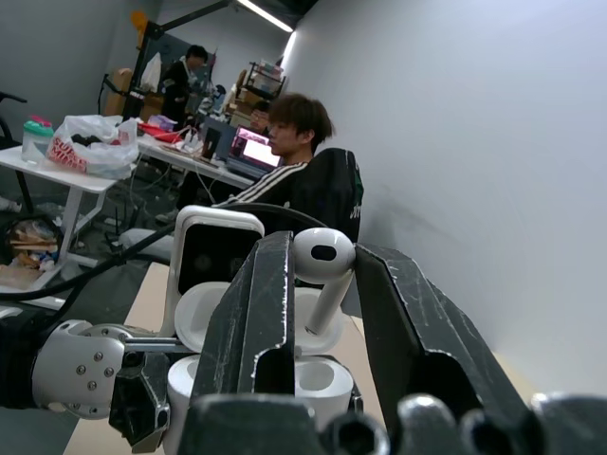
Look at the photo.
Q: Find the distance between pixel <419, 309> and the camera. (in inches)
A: around 2.6 inches
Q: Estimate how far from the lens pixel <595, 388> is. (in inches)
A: around 24.4 inches
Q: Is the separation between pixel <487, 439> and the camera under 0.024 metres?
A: no
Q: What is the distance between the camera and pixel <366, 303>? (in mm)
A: around 94 millimetres
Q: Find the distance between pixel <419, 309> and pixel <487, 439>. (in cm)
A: around 2.2 centimetres
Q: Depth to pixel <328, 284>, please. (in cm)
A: around 11.9 centimetres
